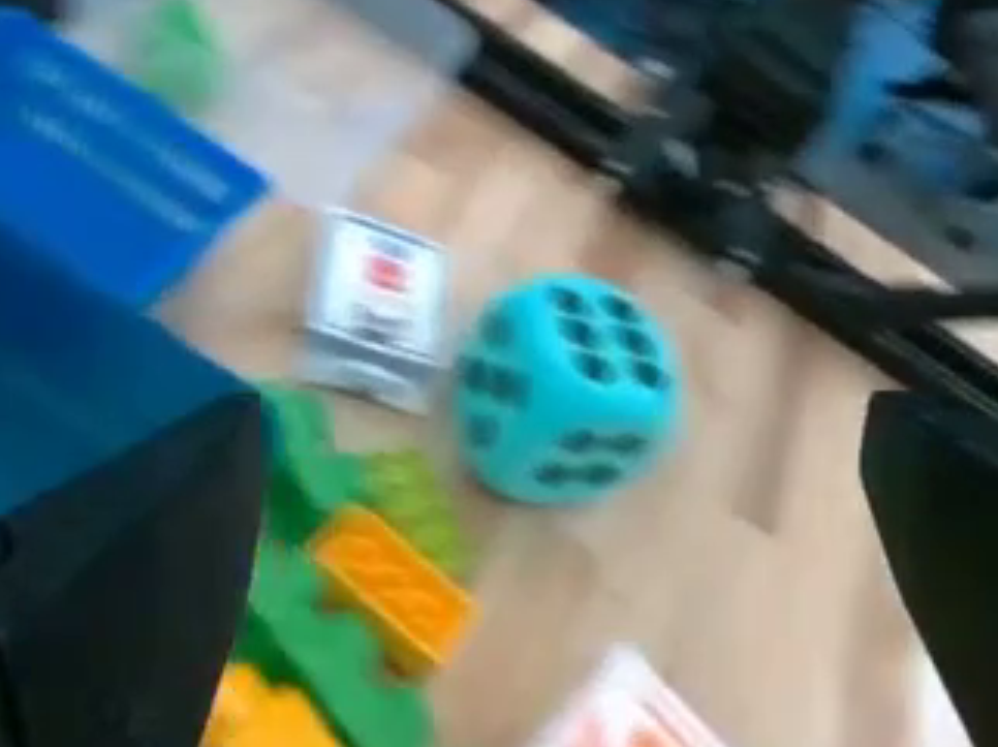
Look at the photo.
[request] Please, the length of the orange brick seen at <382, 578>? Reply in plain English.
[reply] 6.7 cm, roughly.
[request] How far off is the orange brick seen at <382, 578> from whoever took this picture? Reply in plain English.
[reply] Looks like 38.9 cm.
